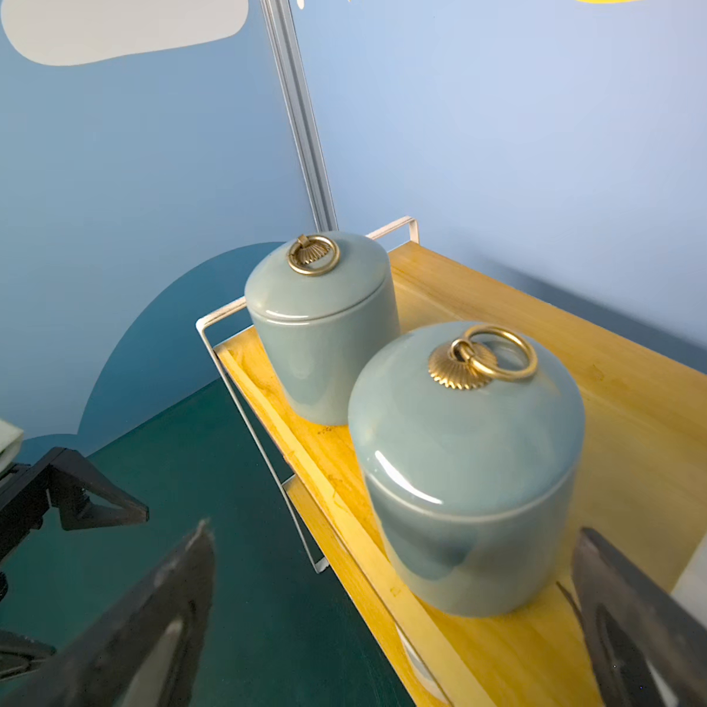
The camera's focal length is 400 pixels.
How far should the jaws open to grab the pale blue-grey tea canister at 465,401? about 2.5 in
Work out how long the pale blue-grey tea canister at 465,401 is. about 3.9 in
